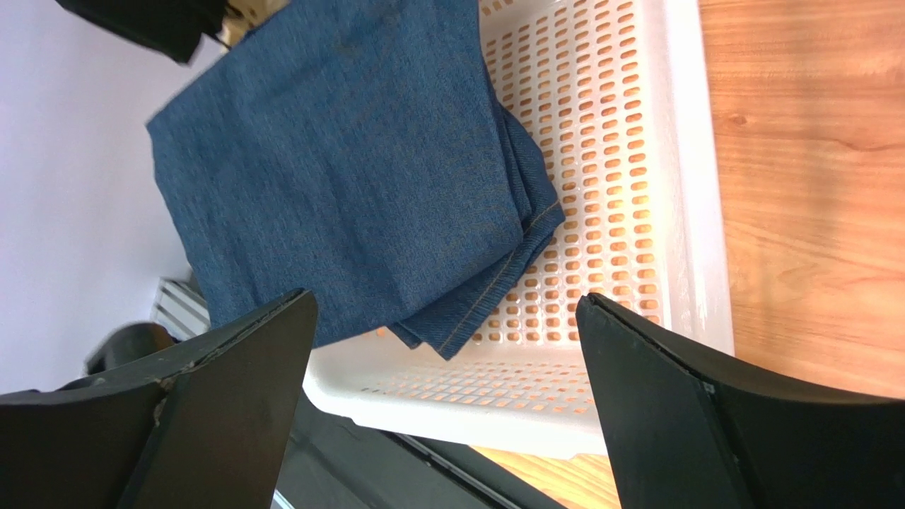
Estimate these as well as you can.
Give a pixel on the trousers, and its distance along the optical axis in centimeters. (340, 159), 30.8 cm
